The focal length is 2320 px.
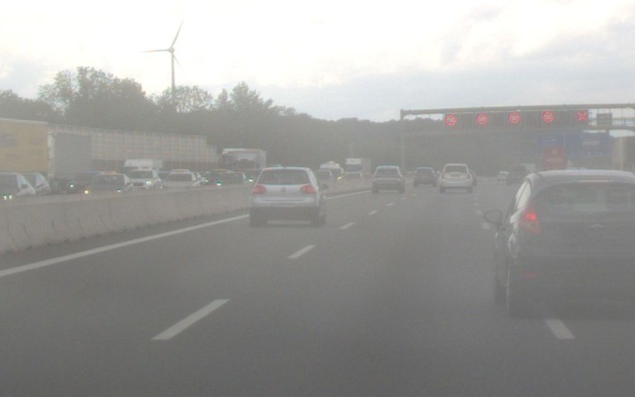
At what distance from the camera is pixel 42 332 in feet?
68.2

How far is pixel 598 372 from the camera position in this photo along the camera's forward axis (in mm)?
16882

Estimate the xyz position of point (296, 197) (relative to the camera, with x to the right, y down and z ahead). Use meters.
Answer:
(-0.50, -0.03, 55.57)

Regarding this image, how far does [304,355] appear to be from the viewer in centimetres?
1836

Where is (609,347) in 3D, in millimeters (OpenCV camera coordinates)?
(2429, 1237, 19273)

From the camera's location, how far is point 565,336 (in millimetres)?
20653

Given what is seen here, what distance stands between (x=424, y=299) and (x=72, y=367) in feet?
29.2

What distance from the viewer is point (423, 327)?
71.2 feet

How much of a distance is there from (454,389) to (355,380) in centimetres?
82

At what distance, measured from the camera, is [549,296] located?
2107cm

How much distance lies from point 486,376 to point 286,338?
365cm

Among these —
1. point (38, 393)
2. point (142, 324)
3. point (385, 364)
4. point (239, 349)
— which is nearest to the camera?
point (38, 393)

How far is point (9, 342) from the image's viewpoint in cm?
1982

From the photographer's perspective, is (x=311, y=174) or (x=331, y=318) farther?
(x=311, y=174)

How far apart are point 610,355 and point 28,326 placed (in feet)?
19.7

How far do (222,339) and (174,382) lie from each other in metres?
3.81

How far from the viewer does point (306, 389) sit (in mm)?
15542

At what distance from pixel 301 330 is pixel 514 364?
147 inches

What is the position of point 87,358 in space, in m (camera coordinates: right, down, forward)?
(-1.79, 1.24, 18.22)

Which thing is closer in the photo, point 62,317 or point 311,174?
point 62,317

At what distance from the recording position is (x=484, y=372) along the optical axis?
17.0 metres

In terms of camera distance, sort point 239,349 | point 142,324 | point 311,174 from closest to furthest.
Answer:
point 239,349
point 142,324
point 311,174

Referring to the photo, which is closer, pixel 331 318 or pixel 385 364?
pixel 385 364
